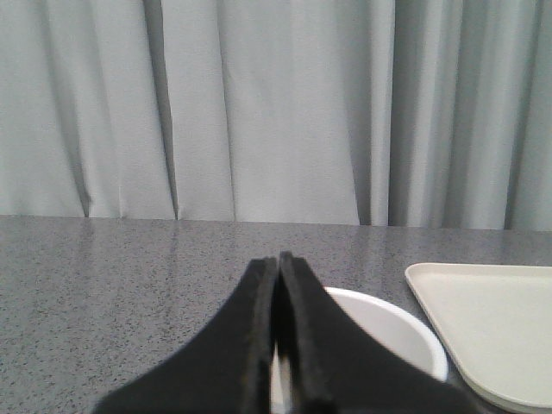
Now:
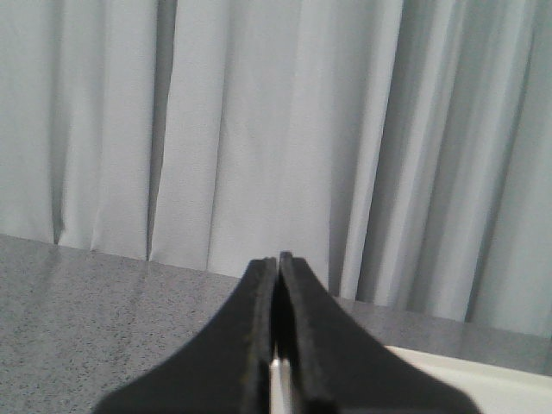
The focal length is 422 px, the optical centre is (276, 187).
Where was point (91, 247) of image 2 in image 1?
[121, 214]
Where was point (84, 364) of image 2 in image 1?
[127, 321]
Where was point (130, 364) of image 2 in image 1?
[172, 315]
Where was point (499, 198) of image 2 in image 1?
[528, 97]
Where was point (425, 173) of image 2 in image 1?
[445, 83]
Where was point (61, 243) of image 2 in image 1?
[92, 215]
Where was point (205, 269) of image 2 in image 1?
[233, 218]
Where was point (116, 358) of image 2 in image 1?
[157, 311]
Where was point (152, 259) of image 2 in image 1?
[180, 216]
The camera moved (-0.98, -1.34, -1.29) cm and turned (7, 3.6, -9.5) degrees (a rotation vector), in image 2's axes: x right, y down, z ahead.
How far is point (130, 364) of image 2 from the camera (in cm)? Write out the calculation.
Same point in image 1: (172, 315)
Lens distortion: small
Without the rotation = (172, 315) rotated by (-7, -3.6, 9.5) degrees = (113, 354)
Parallax in x = 113 − 130 = -17 px
Pixels from centre = 113 − 276 = -163 px
Depth = (focal length × move right − pixels from centre × move ahead) / parallax = (422 × (-0.98) − (-163) × (-1.29)) / (-17) = (-413.56 − 210.27) / (-17) = -623.83 / (-17) = 36.7 cm
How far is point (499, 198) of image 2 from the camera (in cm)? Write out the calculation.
Same point in image 1: (528, 97)
Lens distortion: small
Without the rotation = (528, 97) rotated by (-7, -3.6, 9.5) degrees = (497, 190)
Parallax in y = 190 − 198 = -8 px, too small to triangulate
Estimated depth ≈ 68.5 cm
